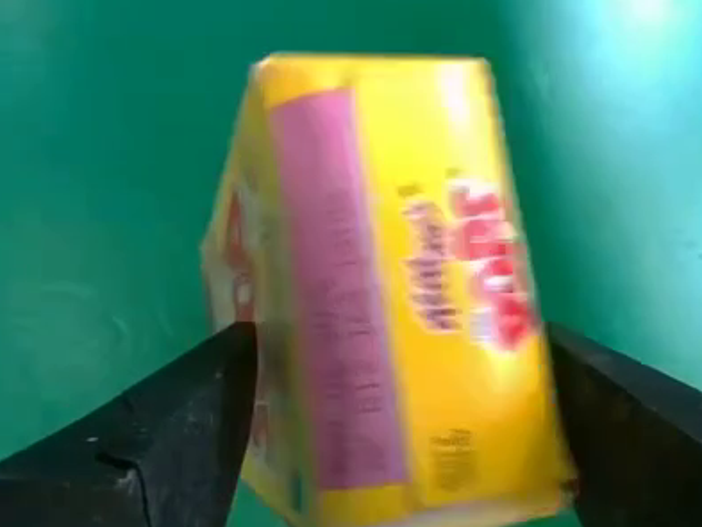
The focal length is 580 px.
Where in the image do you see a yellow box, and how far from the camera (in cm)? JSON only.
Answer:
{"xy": [383, 293], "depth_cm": 8.2}

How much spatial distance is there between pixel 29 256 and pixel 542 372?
169mm

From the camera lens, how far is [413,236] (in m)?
0.084

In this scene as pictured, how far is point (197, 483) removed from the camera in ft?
0.248

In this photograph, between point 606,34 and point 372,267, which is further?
point 606,34

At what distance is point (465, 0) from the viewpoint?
0.260 m

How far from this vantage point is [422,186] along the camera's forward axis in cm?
8.6

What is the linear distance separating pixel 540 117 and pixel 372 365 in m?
0.211

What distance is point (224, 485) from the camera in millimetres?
87

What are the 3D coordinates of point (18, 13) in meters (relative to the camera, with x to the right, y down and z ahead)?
(-0.119, -0.089, 0.204)

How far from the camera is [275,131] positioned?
8.7 cm

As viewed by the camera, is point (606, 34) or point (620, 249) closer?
point (620, 249)

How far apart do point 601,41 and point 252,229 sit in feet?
0.807

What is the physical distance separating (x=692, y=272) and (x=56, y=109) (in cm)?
27.3

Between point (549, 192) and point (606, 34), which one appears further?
point (606, 34)

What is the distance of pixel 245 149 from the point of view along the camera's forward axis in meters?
0.102

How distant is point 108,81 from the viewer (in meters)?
0.207

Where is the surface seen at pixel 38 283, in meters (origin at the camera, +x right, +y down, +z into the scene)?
(-0.102, 0.006, 0.187)
